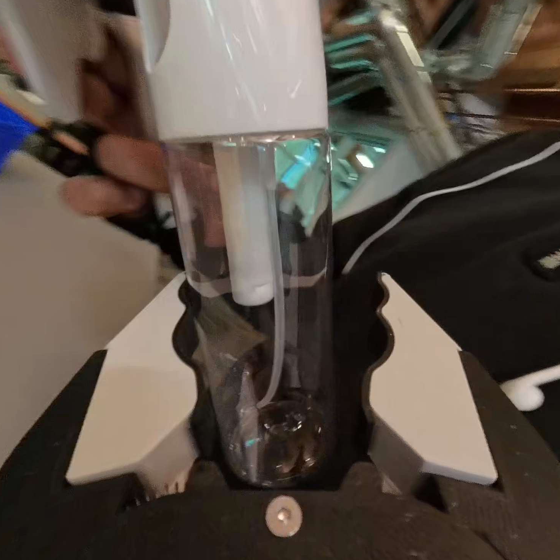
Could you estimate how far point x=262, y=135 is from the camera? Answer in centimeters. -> From the lens, point x=262, y=135 is about 8.7 cm away.
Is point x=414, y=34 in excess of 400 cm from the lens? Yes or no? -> No.
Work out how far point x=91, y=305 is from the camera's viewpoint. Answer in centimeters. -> The estimated depth of point x=91, y=305 from the camera is 43.1 cm.
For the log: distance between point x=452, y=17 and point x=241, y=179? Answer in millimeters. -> Measured point to point, point x=452, y=17 and point x=241, y=179 are 3537 mm apart.
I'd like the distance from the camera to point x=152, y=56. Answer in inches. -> Point x=152, y=56 is at a depth of 3.4 in.
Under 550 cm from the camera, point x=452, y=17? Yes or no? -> Yes.
